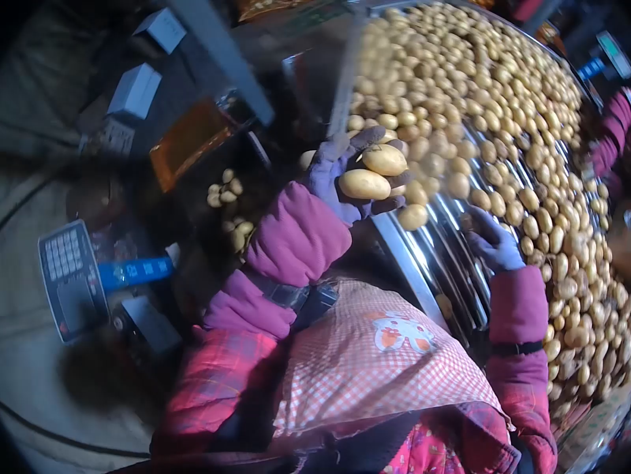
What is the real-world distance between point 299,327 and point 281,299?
2.28 inches

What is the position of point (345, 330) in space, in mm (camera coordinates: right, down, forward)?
(31, 99, 241)

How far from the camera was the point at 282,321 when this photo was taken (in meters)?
0.279

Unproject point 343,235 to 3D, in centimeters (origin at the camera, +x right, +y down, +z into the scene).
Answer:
(3.2, -0.2, 28.0)

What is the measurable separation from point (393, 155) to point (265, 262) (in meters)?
0.186

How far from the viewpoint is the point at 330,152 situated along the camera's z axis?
0.244 meters

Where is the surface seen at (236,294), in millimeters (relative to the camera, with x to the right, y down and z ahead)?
(-94, 68, 272)

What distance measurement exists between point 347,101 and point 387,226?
25.3cm

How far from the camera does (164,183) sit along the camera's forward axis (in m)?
0.660

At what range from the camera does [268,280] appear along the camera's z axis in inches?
11.08

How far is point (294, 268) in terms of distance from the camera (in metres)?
0.268

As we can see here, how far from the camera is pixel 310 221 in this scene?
25.9 cm

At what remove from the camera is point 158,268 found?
2.142ft

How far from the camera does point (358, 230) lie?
0.530 m

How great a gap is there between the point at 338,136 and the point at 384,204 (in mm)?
100

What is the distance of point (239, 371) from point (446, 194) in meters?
0.450

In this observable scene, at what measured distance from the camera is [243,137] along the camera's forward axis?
22.91 inches
